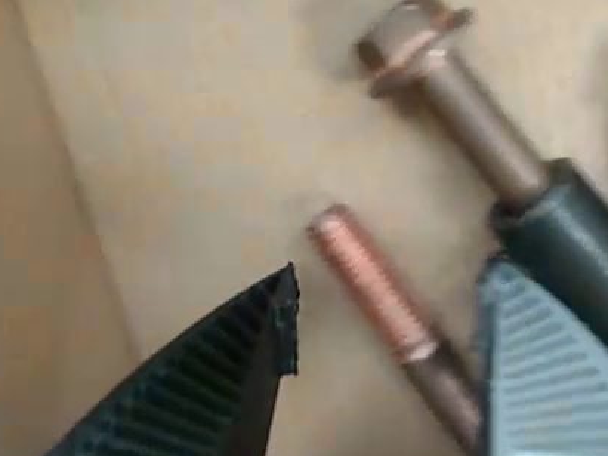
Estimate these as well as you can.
<question>Could you estimate how far the box floor at column 188, row 99 is from the camera in mm?</question>
<answer>Roughly 124 mm.</answer>
<question>distance from camera to the bare copper bolt at column 383, row 301 in mm?</question>
<answer>It's roughly 124 mm from the lens.</answer>
<question>Estimate how far the box floor at column 188, row 99 lies from the bare copper bolt at column 383, row 301 in the physical scene. Measure in mm.</question>
<answer>Roughly 52 mm in a straight line.</answer>
<question>Guess how far the spot at column 36, row 148 is from the lens. Measure in mm.</question>
<answer>I'd say 121 mm.</answer>
<question>What's farther from the viewpoint: the spot at column 264, row 199 or the spot at column 259, row 399?</question>
<answer>The spot at column 264, row 199 is farther.</answer>
